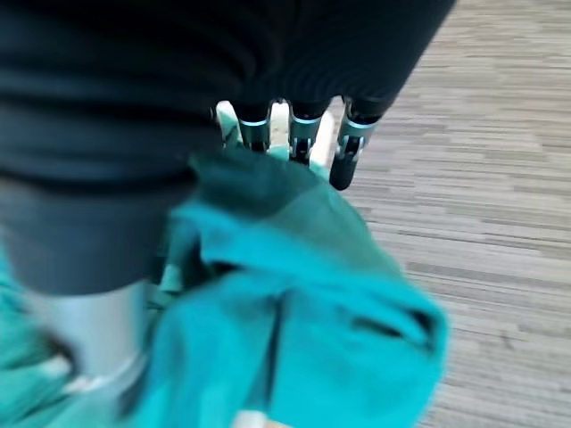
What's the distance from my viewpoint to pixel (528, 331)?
Roughly 56.1 centimeters from the viewpoint.
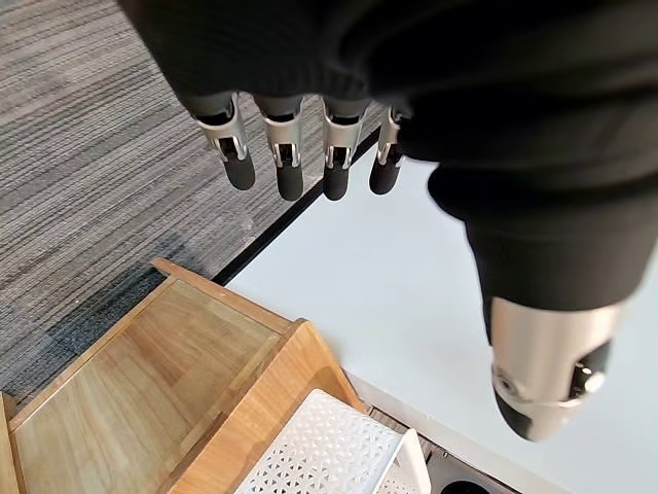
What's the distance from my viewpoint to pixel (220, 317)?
Roughly 47.0 centimeters from the viewpoint.
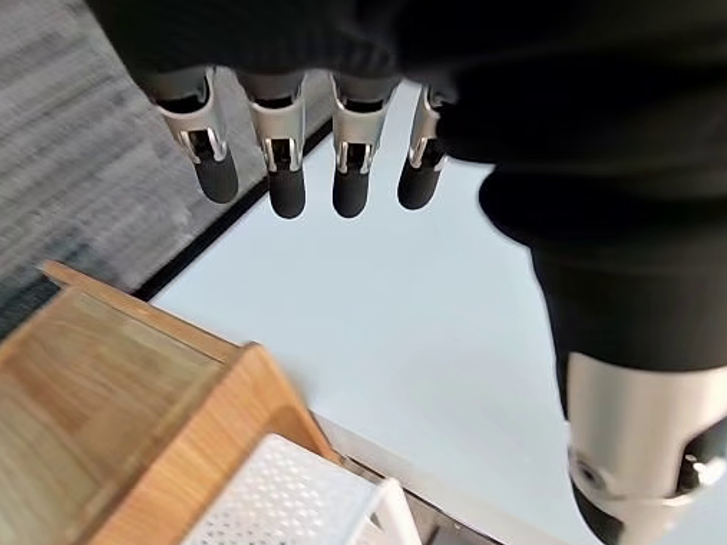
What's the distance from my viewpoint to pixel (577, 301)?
Roughly 6.4 centimeters from the viewpoint.
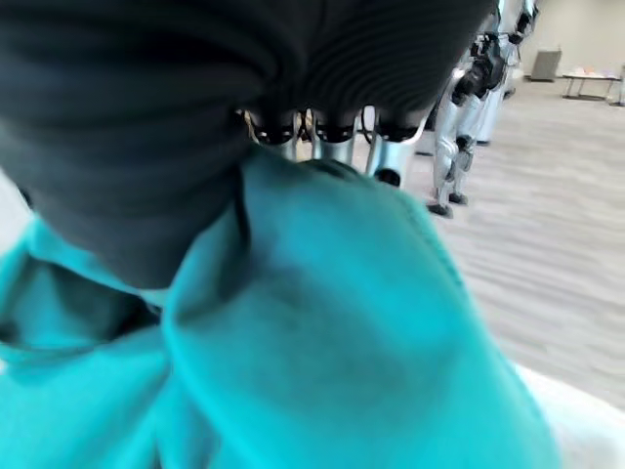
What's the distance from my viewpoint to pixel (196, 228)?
Roughly 6.7 centimeters from the viewpoint.
